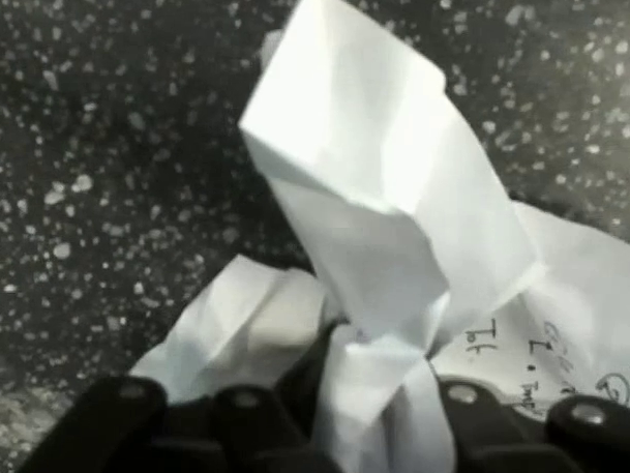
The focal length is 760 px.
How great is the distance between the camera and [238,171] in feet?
0.518

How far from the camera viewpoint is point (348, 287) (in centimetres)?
14.0

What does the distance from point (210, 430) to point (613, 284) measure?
90 mm

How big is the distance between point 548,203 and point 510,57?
0.103 ft

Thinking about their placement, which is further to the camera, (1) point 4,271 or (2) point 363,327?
(1) point 4,271

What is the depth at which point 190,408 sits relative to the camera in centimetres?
12.1

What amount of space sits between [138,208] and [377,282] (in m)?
0.056

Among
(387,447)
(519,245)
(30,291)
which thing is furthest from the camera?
(30,291)

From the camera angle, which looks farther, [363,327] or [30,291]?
[30,291]

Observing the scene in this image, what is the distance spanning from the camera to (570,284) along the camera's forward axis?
0.160 m

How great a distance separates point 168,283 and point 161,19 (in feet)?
0.188

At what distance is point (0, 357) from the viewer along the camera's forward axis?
17.5 centimetres

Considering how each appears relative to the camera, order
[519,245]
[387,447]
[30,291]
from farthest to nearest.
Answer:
[30,291] → [519,245] → [387,447]

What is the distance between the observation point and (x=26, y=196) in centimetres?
15.9

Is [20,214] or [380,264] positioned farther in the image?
[20,214]

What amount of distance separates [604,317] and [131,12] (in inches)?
4.38

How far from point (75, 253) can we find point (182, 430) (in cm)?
6.5

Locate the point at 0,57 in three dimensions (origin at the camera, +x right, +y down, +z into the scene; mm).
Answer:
(-63, -36, 147)

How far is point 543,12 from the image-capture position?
147 millimetres

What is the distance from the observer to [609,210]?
163mm

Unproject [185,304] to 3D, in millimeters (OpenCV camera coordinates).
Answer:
(-30, 16, 170)

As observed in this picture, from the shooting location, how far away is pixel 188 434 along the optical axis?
115mm

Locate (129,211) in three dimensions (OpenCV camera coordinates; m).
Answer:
(-0.040, -0.005, 0.161)
